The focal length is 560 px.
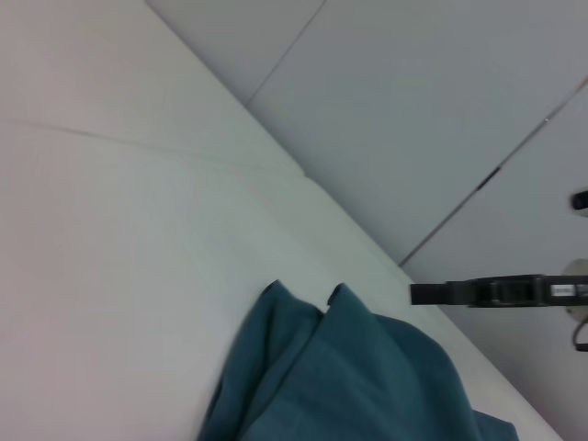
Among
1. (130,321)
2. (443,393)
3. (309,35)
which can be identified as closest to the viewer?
(130,321)

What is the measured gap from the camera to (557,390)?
0.783 m

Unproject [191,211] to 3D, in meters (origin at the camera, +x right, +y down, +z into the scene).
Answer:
(-0.087, -0.011, 0.506)

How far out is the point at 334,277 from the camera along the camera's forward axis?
2.050 feet

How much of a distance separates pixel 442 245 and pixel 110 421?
657 millimetres

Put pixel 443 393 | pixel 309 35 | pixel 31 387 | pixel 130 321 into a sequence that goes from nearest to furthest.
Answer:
1. pixel 31 387
2. pixel 130 321
3. pixel 443 393
4. pixel 309 35

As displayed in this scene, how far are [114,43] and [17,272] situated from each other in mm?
511

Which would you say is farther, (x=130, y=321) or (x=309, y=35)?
(x=309, y=35)

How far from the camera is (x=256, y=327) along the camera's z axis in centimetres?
42.2

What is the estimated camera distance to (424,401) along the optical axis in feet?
1.372

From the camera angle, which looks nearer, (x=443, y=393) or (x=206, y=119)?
(x=443, y=393)

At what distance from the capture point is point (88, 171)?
1.445ft

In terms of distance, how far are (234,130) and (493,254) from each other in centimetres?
41.4

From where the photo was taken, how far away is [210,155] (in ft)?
2.158

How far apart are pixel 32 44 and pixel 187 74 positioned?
0.330m

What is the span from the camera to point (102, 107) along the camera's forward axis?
55.4 cm

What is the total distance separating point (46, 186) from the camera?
38.6 centimetres

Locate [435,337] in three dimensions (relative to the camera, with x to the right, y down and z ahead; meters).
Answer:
(0.185, 0.142, 0.703)

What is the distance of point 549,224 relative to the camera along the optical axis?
0.780m

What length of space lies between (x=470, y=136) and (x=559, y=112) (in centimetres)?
11.8

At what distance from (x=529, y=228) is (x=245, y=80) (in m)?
0.525

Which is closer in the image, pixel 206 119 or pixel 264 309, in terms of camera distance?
pixel 264 309

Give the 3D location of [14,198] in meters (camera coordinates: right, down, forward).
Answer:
(-0.171, -0.016, 0.353)
